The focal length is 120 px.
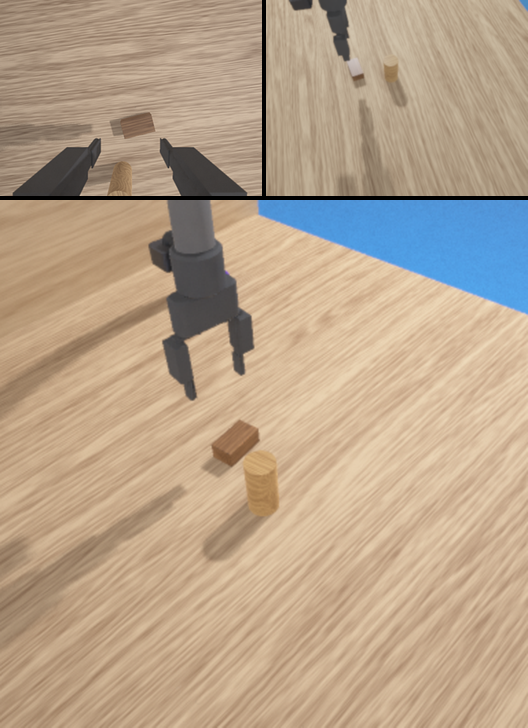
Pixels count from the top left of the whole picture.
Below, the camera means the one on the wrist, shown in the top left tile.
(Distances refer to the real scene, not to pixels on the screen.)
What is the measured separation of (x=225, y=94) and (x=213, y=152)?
0.122 m

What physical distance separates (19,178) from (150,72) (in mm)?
353

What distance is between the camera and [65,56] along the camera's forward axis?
9.56 inches

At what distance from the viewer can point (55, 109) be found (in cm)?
24.8

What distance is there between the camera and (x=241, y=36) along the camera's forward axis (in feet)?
0.778

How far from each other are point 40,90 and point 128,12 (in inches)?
9.18

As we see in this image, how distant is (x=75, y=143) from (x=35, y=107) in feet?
0.364

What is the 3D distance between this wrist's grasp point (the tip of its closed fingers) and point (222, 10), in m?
0.302

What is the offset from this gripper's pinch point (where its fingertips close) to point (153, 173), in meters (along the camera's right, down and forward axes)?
(0.048, 0.107, 0.121)

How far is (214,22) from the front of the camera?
0.237 meters

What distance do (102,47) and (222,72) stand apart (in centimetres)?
24.4

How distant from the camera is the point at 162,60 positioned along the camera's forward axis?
0.791ft

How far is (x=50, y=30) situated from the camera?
9.48 inches

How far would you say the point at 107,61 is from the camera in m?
0.242

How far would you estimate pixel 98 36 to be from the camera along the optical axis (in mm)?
240

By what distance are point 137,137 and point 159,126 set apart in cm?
5.1

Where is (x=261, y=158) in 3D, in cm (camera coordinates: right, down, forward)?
(26.6, 12.4, 24.9)

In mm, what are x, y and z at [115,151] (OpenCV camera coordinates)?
(-31, 111, 251)

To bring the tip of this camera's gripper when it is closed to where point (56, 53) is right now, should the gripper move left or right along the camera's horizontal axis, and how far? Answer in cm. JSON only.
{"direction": "left", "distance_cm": 14.8}

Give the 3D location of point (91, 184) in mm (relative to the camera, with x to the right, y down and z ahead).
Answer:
(-82, 182, 255)

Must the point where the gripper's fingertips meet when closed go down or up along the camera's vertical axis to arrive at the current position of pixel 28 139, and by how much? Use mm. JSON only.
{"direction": "down", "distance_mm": 34}

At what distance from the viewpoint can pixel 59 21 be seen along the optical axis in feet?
0.786
